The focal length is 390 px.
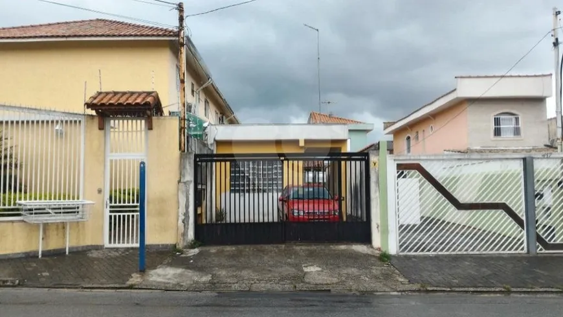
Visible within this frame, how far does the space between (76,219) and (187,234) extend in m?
2.29

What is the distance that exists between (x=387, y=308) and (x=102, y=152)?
6.72 m

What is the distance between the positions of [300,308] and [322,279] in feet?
5.10

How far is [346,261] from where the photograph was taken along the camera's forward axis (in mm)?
7902

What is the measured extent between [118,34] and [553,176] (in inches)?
527

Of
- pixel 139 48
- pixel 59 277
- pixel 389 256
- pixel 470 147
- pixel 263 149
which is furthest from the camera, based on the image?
pixel 470 147

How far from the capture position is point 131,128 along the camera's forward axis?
880 cm

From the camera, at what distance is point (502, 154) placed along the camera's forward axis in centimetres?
873

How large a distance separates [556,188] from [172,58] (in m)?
12.1

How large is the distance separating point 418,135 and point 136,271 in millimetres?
22638

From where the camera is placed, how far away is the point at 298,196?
9297 mm

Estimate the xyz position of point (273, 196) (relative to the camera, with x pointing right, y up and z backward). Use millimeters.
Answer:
(-192, -893, -9258)

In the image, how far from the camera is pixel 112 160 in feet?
28.6

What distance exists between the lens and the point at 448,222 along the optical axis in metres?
8.44

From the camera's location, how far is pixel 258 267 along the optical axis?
7.54 m

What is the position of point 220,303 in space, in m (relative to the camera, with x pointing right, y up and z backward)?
(-0.88, -2.10, -5.65)

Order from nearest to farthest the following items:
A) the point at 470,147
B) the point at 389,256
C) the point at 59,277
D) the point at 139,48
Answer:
the point at 59,277 < the point at 389,256 < the point at 139,48 < the point at 470,147

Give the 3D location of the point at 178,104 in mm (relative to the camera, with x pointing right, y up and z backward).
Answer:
(-3409, 1785, -12938)

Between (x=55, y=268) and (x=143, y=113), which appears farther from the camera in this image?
(x=143, y=113)

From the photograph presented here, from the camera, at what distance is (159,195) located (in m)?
8.74

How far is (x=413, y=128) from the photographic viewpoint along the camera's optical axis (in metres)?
26.8

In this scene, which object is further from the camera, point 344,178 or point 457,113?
point 457,113

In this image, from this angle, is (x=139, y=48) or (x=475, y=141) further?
(x=475, y=141)
